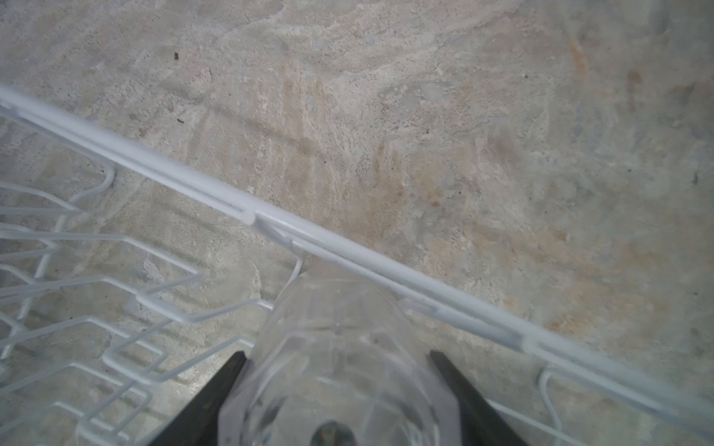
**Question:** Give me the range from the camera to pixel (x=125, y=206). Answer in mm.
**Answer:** 184 millimetres

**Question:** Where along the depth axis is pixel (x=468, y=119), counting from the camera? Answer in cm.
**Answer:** 18.5 centimetres

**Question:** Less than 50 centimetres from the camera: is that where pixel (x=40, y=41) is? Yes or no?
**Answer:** yes

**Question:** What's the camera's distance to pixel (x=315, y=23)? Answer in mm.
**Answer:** 189 millimetres

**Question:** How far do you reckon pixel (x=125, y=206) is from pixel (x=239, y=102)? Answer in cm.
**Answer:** 11.0 centimetres

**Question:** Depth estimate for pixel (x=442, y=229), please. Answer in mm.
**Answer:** 181 millimetres

